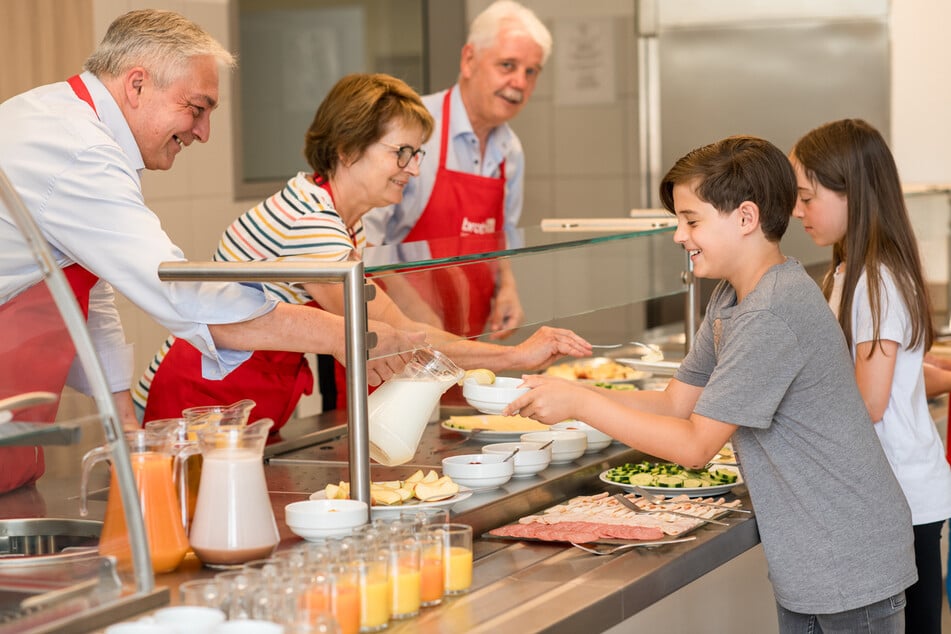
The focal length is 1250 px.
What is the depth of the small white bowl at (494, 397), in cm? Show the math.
Edges: (462, 393), (527, 390)
Actual span ~ 13.1 cm
Span in the image = sqrt((527 - 462)**2 + (393 - 390)**2) = 65 px
Distance = focal length * actual span / span in the image = 1250 * 13.1 / 65 = 251.9 cm
